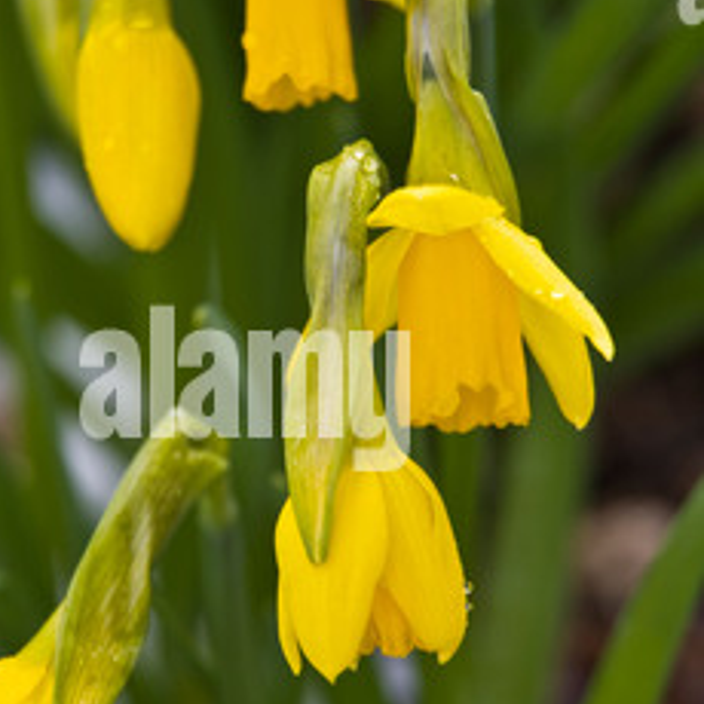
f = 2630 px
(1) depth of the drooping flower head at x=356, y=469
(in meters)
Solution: The camera sees the drooping flower head at x=356, y=469 at a depth of 0.288 m.
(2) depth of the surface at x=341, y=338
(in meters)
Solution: The camera sees the surface at x=341, y=338 at a depth of 0.284 m.
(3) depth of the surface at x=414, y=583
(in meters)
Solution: The camera sees the surface at x=414, y=583 at a depth of 0.285 m.
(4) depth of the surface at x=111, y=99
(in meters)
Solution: The camera sees the surface at x=111, y=99 at a depth of 0.317 m.
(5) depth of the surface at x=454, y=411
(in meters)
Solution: The camera sees the surface at x=454, y=411 at a depth of 0.294 m.
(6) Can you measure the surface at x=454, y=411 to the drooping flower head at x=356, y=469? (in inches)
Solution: The distance separating the surface at x=454, y=411 and the drooping flower head at x=356, y=469 is roughly 0.6 in.
